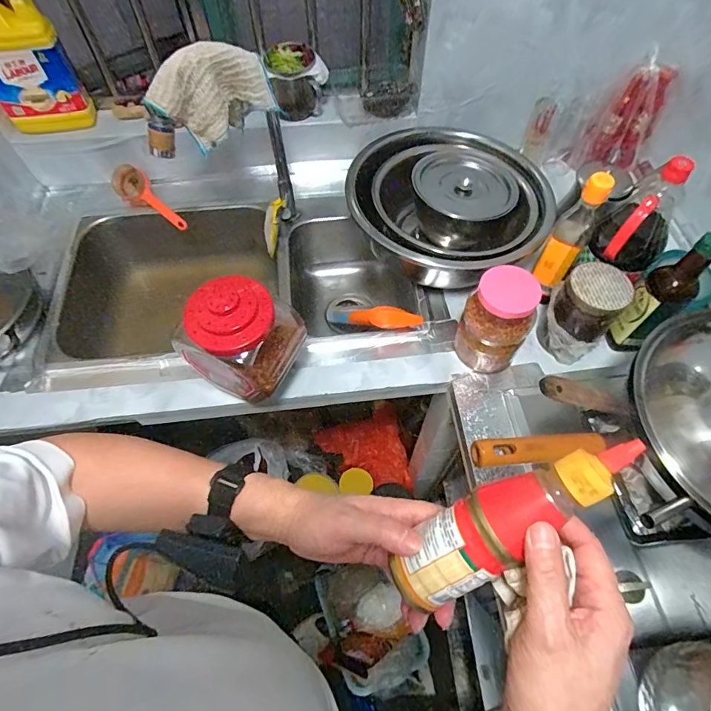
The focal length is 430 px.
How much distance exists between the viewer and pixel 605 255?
2.187 feet

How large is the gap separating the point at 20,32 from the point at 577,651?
115.2 cm

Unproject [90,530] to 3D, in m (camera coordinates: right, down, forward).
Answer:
(-0.222, 0.147, 0.365)

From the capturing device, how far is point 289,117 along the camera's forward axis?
3.003 feet

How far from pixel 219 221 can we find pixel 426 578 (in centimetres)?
91.2

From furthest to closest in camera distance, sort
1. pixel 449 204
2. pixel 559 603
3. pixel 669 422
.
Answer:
1. pixel 449 204
2. pixel 669 422
3. pixel 559 603

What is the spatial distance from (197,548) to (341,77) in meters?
1.011

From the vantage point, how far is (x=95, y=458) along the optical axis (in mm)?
370

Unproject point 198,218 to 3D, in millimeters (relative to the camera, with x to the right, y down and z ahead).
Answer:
(-358, -310, 990)

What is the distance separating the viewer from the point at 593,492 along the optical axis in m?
0.253

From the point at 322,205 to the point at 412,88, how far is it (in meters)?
0.295

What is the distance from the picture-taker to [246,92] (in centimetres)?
70.1

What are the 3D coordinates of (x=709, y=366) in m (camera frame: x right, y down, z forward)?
(0.451, 0.014, 0.542)

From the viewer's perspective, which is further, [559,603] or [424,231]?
[424,231]

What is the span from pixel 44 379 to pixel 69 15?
0.822 metres

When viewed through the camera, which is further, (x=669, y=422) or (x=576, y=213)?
(x=576, y=213)

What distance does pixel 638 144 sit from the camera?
916 mm

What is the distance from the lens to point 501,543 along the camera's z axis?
0.271 metres

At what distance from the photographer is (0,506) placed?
0.926 feet

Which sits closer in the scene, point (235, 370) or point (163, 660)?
point (163, 660)

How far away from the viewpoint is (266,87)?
0.704 meters

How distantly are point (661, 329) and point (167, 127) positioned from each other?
31.78 inches

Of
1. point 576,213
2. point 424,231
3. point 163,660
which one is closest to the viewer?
point 163,660
